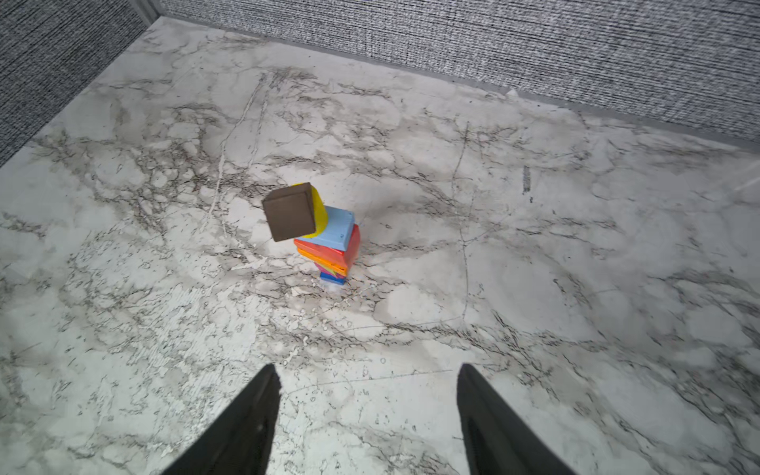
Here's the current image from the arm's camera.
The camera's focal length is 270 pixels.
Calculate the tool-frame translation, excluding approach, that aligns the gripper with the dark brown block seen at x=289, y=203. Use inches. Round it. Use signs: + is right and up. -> [-2, 1]
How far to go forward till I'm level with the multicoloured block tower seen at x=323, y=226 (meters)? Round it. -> 0.13
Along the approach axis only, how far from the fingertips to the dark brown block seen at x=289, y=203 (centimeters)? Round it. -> 10
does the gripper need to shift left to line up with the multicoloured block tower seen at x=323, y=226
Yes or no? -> Yes
